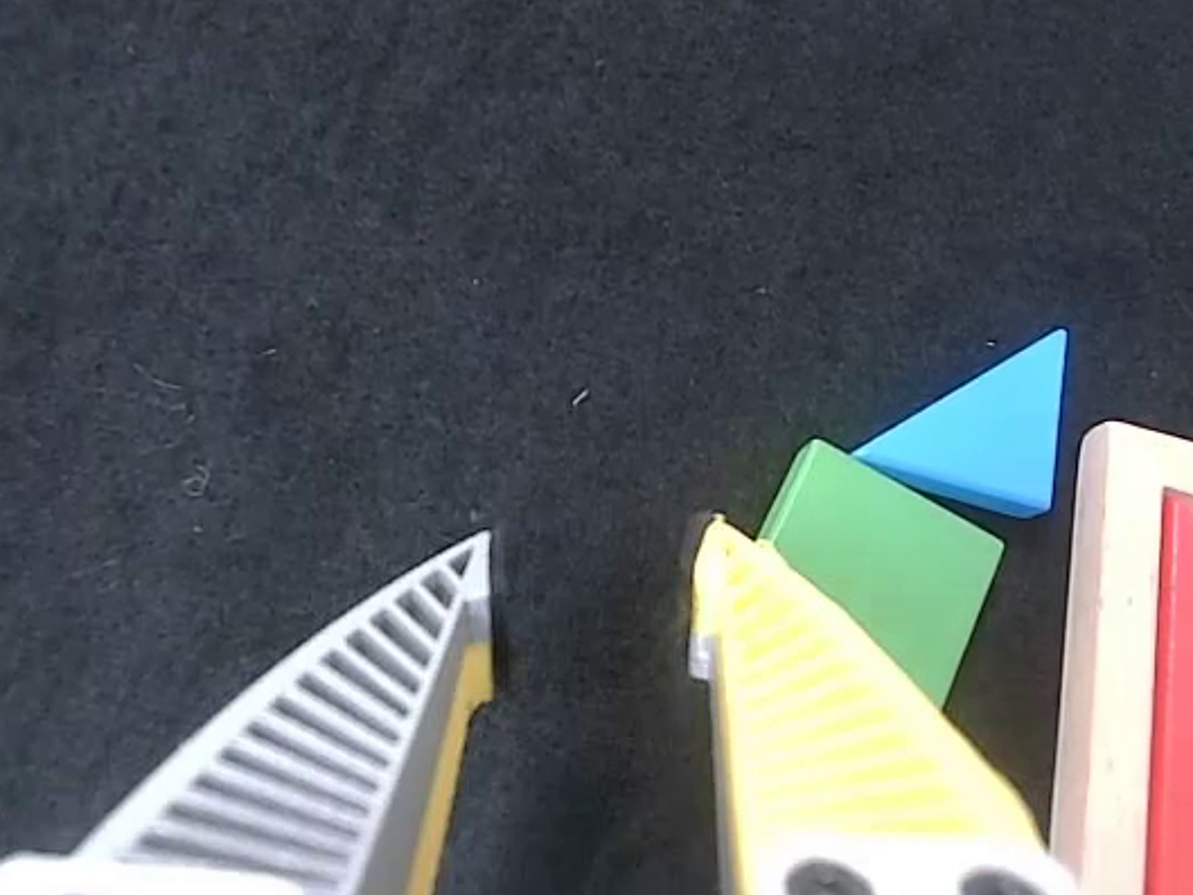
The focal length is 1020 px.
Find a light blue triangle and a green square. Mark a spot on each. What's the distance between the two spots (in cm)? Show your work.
Light blue triangle: at (988, 436), depth ≈ 17.3 cm
Green square: at (889, 560), depth ≈ 15.9 cm
Offset in the image plane ≈ 2.8 cm
Depth offset = 17.3 - 15.9 = 1.4 cm
Total distance = √(offset in the image plane² + depth offset²) = √(2.8² + 1.4²) = 3.1 cm
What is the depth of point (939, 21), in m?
0.207
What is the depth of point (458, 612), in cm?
11.5
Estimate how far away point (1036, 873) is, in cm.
7.5
